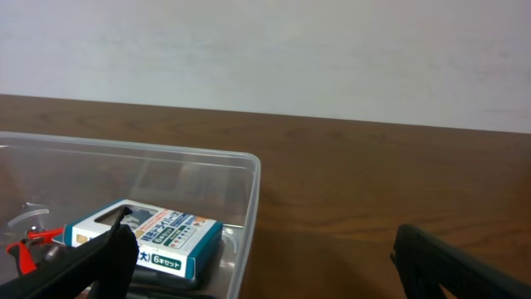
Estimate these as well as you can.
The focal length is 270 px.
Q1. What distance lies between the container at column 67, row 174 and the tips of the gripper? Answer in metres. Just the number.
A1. 0.297

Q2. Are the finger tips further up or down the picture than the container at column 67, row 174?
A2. down

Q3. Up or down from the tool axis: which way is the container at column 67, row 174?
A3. down

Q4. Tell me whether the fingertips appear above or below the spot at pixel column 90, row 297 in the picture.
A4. above

